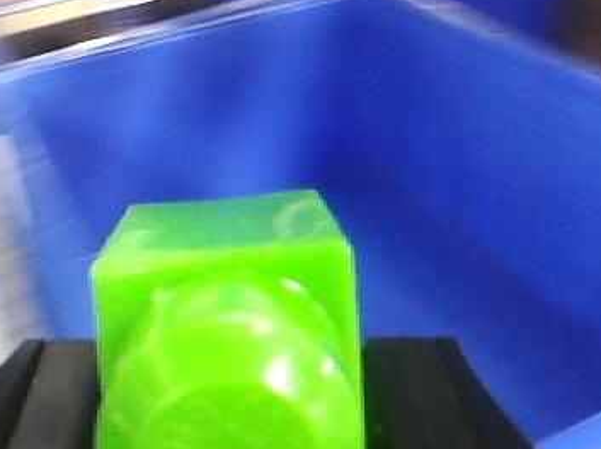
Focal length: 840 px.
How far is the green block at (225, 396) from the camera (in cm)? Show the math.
True size ≈ 2.9 cm
Opposite edges: (102, 399), (364, 394)
Apparent size = sqrt((364 - 102)^2 + (399 - 394)^2) = 262 px
Depth = focal length * true size / apparent size = 840 * 2.9 / 262 = 9.3 cm
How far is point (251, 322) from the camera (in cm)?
9.2
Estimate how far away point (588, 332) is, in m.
0.514
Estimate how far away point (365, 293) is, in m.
0.585
